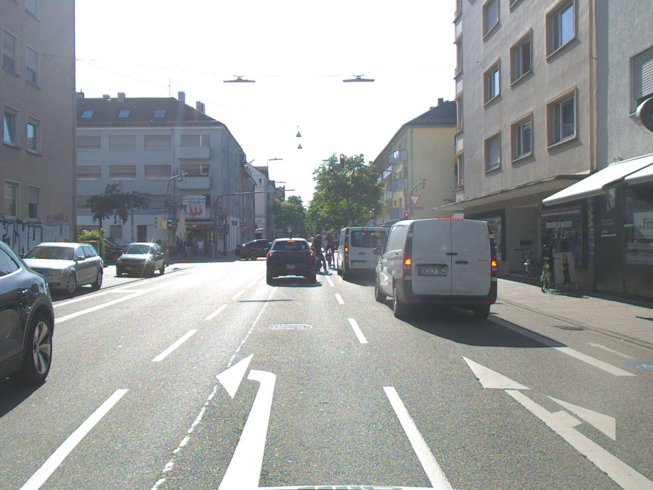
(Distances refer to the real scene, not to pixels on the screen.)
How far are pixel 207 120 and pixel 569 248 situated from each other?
52167mm

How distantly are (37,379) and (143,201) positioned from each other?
182 feet

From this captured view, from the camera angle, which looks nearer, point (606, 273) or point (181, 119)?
point (606, 273)

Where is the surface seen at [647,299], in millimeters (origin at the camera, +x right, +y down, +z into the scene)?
(7446, 1192, 15417)

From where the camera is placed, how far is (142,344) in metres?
9.68

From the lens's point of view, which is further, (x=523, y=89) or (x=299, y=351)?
(x=523, y=89)

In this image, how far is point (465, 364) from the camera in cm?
801

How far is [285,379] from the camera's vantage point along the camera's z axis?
23.4ft

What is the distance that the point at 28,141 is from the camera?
88.0 feet

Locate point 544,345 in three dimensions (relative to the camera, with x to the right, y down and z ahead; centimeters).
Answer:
(318, 140, 968)

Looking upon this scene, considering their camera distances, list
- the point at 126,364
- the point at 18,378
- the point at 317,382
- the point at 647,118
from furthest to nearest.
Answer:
the point at 647,118, the point at 126,364, the point at 18,378, the point at 317,382

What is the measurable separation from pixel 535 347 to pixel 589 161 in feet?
34.7

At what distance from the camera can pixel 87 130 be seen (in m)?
64.4

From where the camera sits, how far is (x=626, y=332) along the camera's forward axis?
36.0 ft

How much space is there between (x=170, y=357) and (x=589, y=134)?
14.2 meters

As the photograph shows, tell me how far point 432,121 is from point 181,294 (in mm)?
50926

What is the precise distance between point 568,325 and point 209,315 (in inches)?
270

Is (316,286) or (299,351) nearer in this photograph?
(299,351)

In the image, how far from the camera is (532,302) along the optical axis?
16112mm

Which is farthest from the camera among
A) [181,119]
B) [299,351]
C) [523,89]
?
[181,119]

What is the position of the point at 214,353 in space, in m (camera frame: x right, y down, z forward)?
(-1.50, 1.38, 8.78)

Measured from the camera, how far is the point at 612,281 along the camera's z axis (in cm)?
1702

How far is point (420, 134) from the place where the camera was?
65685 millimetres
